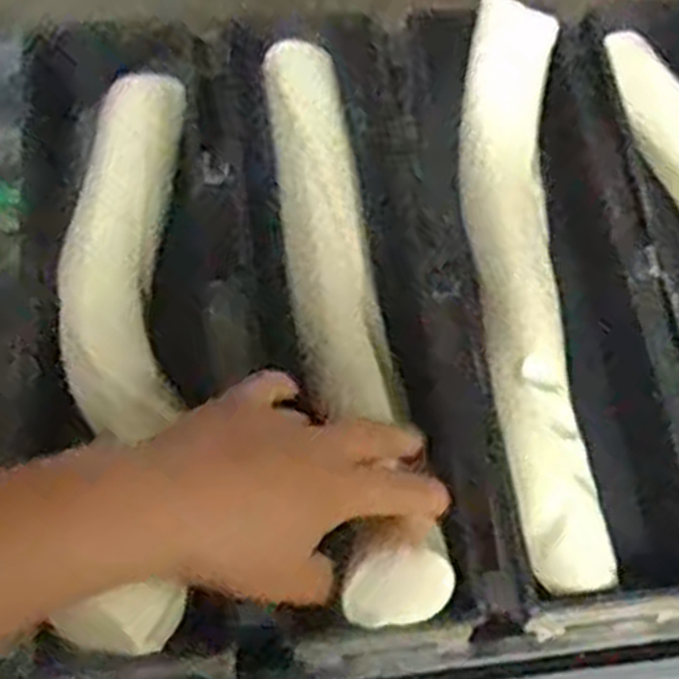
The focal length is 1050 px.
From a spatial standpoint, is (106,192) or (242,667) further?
(106,192)

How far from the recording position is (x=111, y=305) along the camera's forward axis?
1.900 ft

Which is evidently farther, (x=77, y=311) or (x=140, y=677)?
(x=77, y=311)

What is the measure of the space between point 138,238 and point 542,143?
23.7cm

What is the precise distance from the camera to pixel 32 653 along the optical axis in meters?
0.438

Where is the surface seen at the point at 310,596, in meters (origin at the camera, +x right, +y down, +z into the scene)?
(-0.013, 0.110, 0.441)

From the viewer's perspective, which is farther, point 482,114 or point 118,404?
point 482,114

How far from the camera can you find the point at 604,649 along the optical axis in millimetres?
486

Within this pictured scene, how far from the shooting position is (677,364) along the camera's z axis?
0.525 m

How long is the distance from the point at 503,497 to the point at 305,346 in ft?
0.430

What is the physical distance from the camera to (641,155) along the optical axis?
0.623 meters

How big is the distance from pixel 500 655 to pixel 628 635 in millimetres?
64

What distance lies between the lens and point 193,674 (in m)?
0.459

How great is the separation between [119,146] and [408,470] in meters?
0.259

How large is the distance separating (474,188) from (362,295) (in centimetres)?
10.6

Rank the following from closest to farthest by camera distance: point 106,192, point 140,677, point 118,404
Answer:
point 140,677 → point 118,404 → point 106,192

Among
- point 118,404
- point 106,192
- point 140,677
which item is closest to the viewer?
point 140,677

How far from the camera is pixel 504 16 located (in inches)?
25.26

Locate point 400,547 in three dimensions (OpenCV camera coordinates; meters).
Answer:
(0.027, 0.091, 0.455)

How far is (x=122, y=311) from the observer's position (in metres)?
0.583

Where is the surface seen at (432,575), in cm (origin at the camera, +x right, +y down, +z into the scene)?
(4.1, 10.4, 45.4)

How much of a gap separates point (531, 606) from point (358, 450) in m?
0.108

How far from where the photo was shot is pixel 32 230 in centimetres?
80.3
